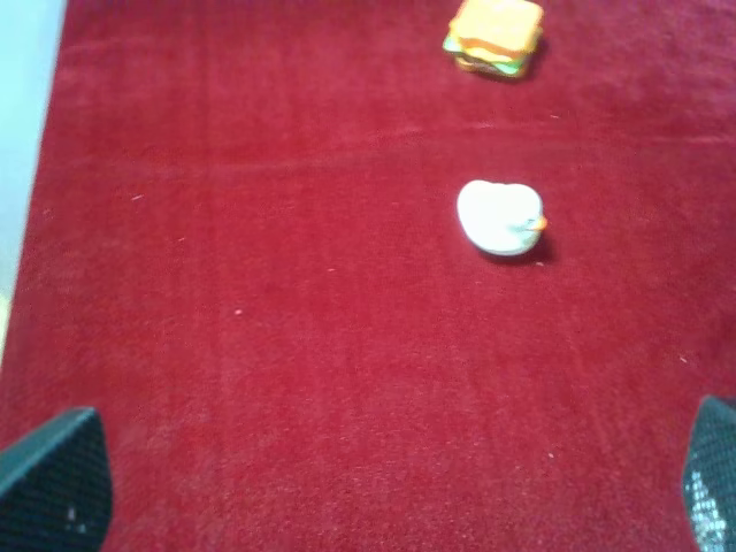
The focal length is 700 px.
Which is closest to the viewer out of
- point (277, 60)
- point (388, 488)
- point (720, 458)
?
point (720, 458)

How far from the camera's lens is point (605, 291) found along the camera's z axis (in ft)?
1.304

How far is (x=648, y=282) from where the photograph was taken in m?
0.401

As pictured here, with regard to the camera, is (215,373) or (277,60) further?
(277,60)

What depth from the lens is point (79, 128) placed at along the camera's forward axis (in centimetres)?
46.5

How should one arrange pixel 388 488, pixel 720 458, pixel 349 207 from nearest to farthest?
1. pixel 720 458
2. pixel 388 488
3. pixel 349 207

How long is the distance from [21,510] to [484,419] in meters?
0.295

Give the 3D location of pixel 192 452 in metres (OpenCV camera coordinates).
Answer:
(-0.087, 0.090, 0.351)

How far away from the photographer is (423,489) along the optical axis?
0.340m

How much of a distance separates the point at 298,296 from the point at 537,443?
15.1 cm

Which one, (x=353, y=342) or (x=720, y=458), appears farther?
(x=353, y=342)

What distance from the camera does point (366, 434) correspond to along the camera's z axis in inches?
13.96

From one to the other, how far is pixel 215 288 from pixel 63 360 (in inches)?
3.45

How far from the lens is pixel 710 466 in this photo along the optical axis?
102 mm

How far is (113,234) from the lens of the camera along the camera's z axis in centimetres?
42.0

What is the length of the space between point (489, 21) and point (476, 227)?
0.531 feet

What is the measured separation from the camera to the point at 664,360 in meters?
0.375

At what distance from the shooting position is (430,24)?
51.5 centimetres

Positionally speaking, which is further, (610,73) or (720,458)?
(610,73)

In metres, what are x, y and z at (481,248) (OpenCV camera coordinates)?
(0.068, -0.014, 0.413)

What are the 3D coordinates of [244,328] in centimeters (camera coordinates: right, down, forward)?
(-6.8, 3.1, 38.6)

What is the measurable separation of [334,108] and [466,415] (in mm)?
228

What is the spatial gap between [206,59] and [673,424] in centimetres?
38.0
